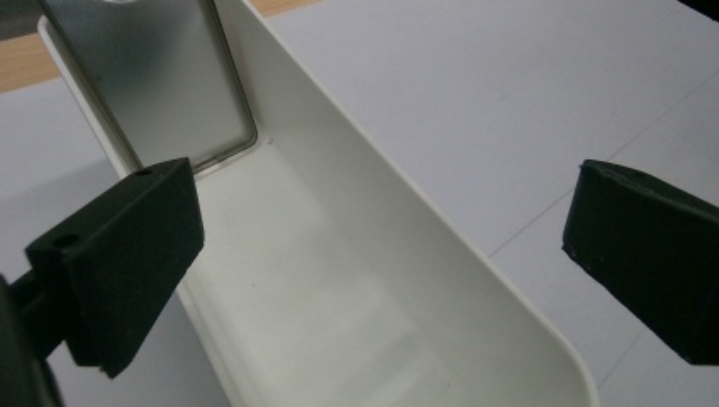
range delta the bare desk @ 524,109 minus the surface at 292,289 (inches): 4
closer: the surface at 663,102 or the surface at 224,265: surface at 224,265
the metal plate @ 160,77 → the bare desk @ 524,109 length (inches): 11
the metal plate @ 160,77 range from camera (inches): 8
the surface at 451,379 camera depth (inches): 8
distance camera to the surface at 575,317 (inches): 9
